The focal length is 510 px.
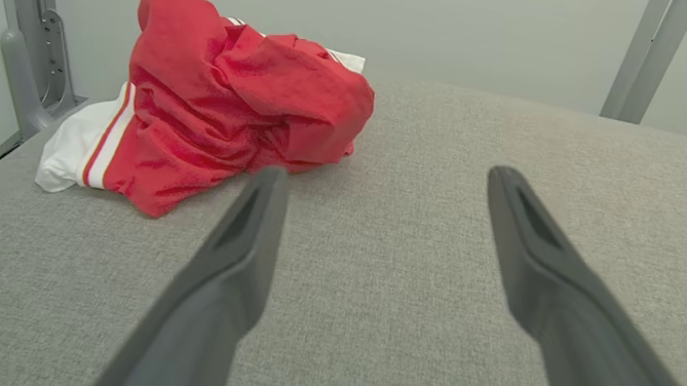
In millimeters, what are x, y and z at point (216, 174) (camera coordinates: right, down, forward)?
(-78, -12, 312)

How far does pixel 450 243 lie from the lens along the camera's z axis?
309 mm

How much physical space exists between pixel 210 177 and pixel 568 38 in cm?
68.2

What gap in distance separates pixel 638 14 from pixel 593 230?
57.7 cm

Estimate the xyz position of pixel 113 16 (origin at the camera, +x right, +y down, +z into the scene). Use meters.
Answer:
(-0.400, -0.308, 0.866)

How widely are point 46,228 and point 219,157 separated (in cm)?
10.2

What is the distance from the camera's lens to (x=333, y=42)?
2.726 feet

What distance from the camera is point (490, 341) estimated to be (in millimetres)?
259

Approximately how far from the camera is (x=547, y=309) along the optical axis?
77 millimetres

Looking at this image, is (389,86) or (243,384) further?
(389,86)

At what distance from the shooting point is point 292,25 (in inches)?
32.51

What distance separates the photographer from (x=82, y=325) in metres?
0.24

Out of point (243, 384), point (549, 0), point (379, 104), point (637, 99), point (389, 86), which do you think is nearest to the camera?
point (243, 384)

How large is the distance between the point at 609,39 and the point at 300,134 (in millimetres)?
679

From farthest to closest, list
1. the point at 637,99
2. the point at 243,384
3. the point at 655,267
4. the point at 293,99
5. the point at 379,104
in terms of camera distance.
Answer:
the point at 637,99
the point at 379,104
the point at 655,267
the point at 293,99
the point at 243,384

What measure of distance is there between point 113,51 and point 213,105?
0.72 meters

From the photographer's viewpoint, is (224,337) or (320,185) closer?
(224,337)

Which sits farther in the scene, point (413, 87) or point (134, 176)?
point (413, 87)

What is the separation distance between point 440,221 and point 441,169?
6.1 cm

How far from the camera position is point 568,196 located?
364 mm

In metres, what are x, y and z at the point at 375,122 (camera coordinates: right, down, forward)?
(0.027, -0.060, 0.420)

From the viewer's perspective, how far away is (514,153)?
0.41 metres

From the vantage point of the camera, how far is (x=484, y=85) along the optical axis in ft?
2.73
